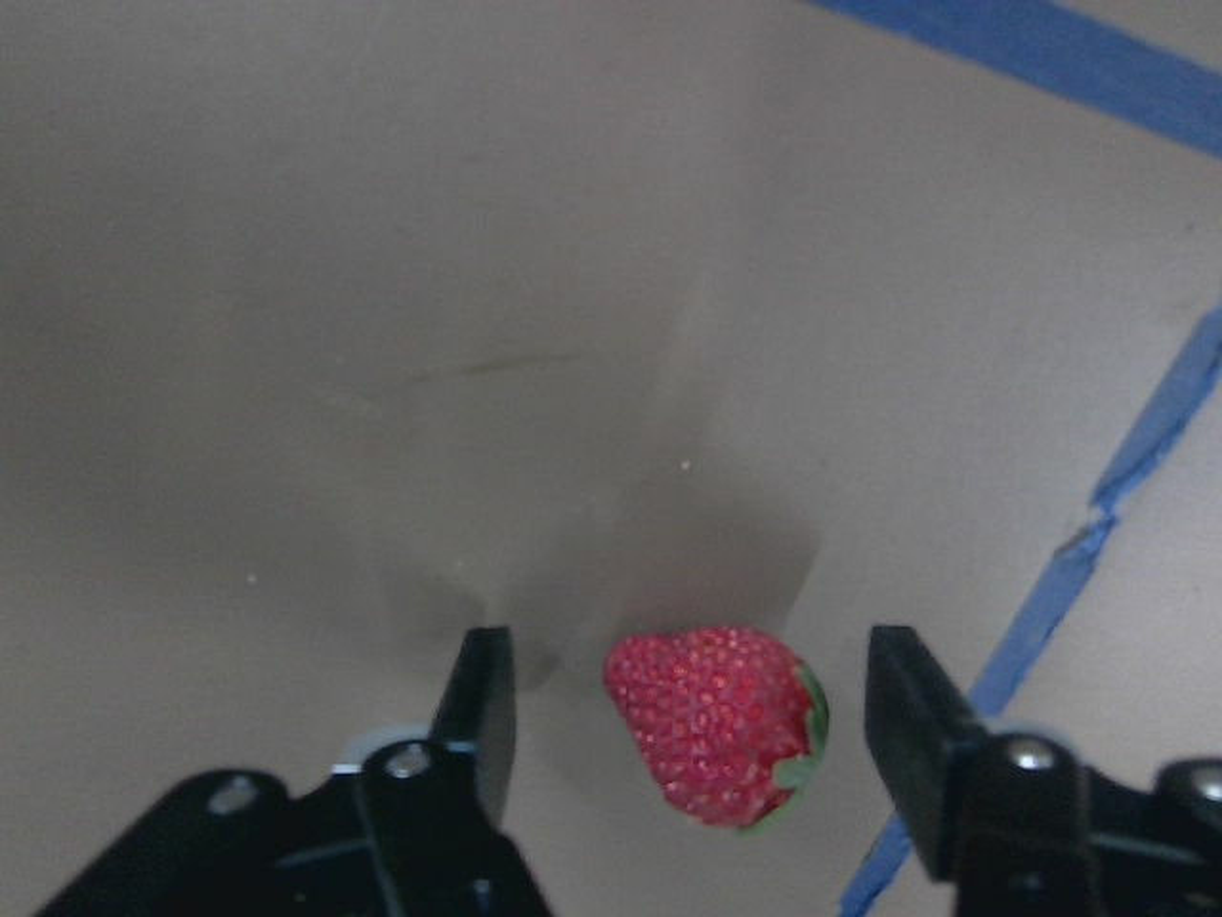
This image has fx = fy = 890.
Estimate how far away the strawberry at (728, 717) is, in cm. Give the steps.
True size: about 3.1 cm
Opposite edges: (685, 633), (777, 809)
Apparent size = sqrt((777 - 685)^2 + (809 - 633)^2) = 199 px
Distance = focal length * true size / apparent size = 890 * 3.1 / 199 = 13.9 cm
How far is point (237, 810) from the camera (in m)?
0.10
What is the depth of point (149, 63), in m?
0.11
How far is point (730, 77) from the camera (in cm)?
11.6
